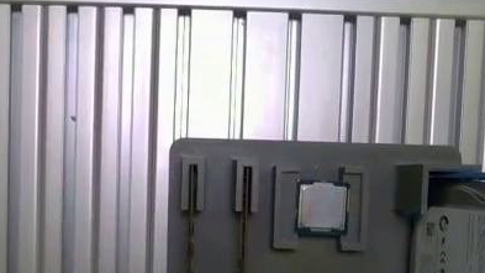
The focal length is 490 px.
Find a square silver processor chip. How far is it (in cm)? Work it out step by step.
Location: (321, 199)
Edge pixels: (321, 233), (324, 182)
Size in pixels = √((324 − 321)² + (233 − 182)²) = 51 px
True size ≈ 3.5 cm
Distance from the camera = focal length × true size / size in pixels = 490 × 3.5 / 51 = 33.6 cm
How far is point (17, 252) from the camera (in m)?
0.352
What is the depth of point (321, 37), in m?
0.344
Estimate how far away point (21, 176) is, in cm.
34.8
